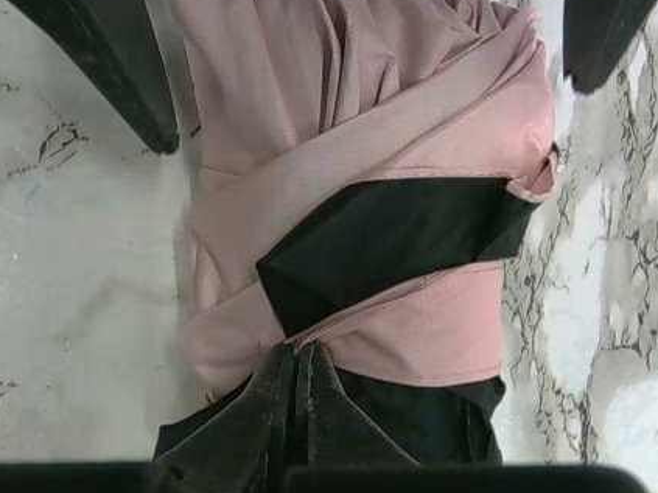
point [324, 311] observed depth: 13.9 cm
distance camera to point [255, 311]: 14.2 cm
3D distance between point [98, 75] and point [308, 103]: 4.2 cm
